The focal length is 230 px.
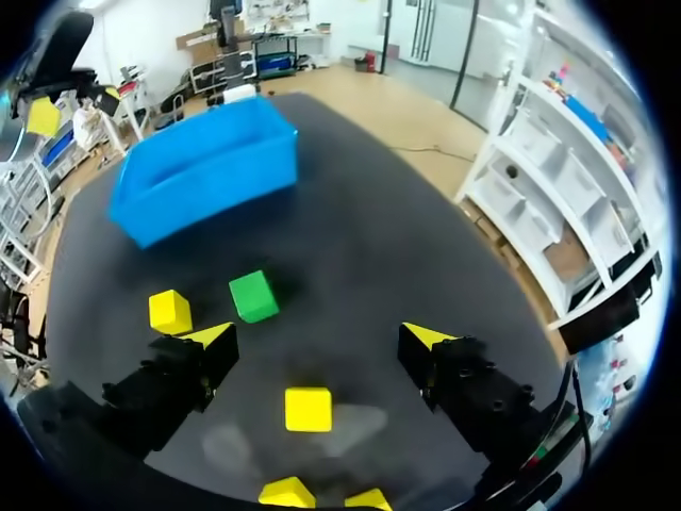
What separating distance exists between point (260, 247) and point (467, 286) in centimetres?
21.1

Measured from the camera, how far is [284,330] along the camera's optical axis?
0.564 ft

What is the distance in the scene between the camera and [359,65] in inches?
109.02

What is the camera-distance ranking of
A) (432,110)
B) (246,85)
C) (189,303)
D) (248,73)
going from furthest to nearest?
(248,73) > (432,110) > (246,85) > (189,303)

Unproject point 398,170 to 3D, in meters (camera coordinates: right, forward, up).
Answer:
(0.097, 0.282, 0.105)

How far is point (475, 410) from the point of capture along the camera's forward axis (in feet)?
0.130

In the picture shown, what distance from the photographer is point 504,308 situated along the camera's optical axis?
0.579 feet

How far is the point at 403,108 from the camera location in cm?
197.1

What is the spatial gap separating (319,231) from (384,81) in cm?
344.1

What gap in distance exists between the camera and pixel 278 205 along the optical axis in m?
0.243

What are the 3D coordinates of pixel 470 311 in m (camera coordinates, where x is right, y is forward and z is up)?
(0.138, 0.178, -0.061)

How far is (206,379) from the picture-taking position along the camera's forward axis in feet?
0.216

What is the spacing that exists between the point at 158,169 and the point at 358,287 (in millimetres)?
352

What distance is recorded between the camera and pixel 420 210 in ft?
0.800

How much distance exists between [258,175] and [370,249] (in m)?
0.143

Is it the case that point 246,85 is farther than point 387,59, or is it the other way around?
point 387,59

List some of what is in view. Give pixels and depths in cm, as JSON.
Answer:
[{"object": "green cube", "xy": [252, 296], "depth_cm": 16.0}]

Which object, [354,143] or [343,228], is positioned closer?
[343,228]
